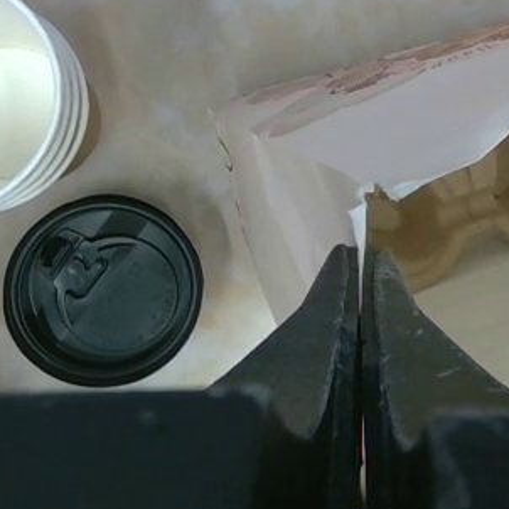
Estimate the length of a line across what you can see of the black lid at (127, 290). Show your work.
Physical size ≈ 9.2 cm
Opposite edges: (5, 290), (201, 290)
Size in the image = 201 - 5 = 196 px
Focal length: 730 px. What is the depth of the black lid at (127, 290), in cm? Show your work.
Depth = focal length * physical size / size in the image = 730 * 9.2 / 196 = 34.3 cm
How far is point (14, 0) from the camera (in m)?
0.255
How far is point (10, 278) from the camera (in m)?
0.346
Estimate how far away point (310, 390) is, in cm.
7.9
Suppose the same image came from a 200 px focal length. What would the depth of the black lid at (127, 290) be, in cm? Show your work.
Depth = focal length * physical size / size in the image = 200 * 9.2 / 196 = 9.4 cm
